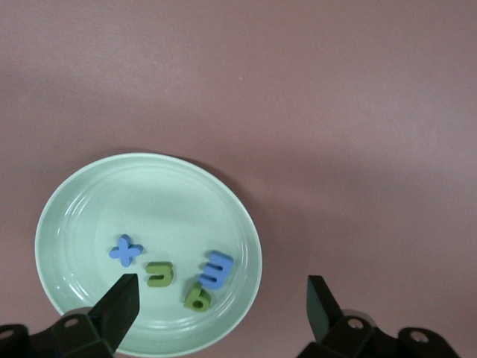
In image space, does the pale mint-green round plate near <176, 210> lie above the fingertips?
yes
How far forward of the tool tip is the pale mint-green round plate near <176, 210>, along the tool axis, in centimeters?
approx. 10.6 cm
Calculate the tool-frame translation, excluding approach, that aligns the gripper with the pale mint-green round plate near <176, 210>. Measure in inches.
left: 2.0 in, then up: 1.1 in
